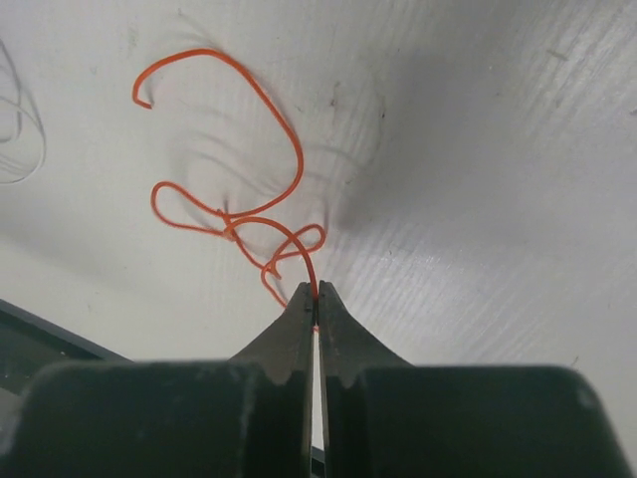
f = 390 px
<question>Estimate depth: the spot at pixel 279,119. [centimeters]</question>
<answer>14</answer>
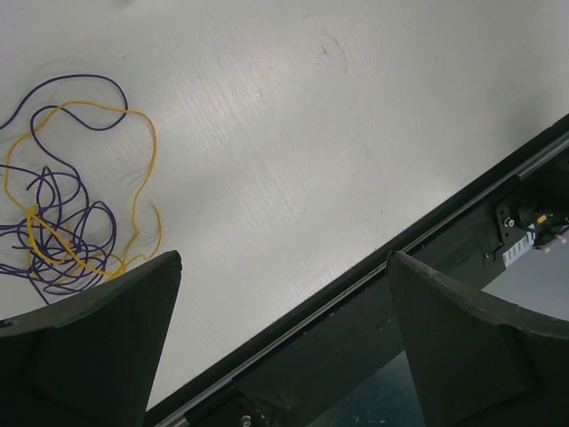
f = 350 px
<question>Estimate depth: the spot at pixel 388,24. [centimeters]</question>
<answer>36</answer>
